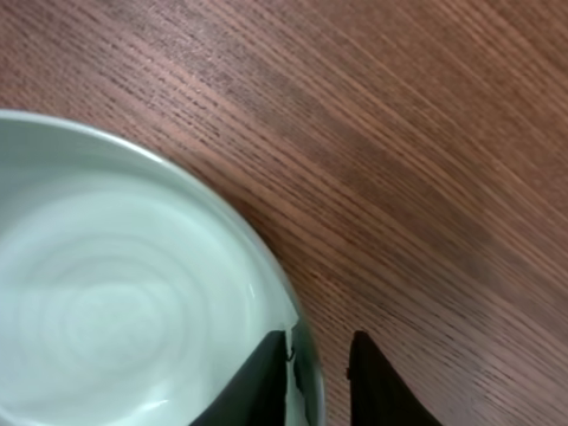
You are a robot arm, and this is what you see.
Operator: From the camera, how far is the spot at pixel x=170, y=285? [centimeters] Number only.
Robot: 12.0
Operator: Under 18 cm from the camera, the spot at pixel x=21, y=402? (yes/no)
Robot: yes
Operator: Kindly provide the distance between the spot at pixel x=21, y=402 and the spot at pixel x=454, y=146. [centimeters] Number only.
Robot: 16.0
